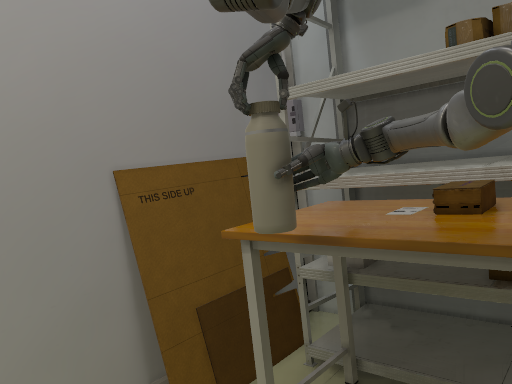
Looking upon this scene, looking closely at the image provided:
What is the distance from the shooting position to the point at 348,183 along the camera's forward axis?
1619mm

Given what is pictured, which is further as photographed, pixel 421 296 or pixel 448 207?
pixel 421 296

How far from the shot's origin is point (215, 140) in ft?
6.615

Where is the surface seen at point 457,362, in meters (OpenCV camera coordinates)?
(0.770, 0.652, 1.586)

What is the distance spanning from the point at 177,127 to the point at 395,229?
1149 mm

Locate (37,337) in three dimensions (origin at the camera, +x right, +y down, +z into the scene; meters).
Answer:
(-0.725, 0.483, 1.377)

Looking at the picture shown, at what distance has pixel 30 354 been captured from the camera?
4.460 feet

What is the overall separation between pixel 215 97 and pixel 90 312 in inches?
43.81

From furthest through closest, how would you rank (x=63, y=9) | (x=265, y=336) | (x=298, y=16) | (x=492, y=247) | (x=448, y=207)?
1. (x=63, y=9)
2. (x=265, y=336)
3. (x=448, y=207)
4. (x=298, y=16)
5. (x=492, y=247)

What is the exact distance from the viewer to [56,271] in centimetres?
143.1

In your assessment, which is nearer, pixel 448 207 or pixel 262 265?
pixel 448 207

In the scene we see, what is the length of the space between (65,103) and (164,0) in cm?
68.3

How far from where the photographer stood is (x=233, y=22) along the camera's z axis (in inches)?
84.26

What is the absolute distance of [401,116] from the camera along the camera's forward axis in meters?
2.041

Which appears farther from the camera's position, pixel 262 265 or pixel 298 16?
pixel 262 265

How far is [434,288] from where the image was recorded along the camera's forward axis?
1.456m

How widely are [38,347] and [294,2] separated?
1326 millimetres

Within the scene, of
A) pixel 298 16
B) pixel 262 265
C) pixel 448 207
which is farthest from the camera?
pixel 262 265

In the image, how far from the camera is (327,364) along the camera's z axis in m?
1.567

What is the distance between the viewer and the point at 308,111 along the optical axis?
2385 mm

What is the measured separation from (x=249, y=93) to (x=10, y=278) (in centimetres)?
141.3

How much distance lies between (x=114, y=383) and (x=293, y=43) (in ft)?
6.341

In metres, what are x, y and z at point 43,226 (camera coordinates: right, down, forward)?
(-0.719, 0.117, 1.404)
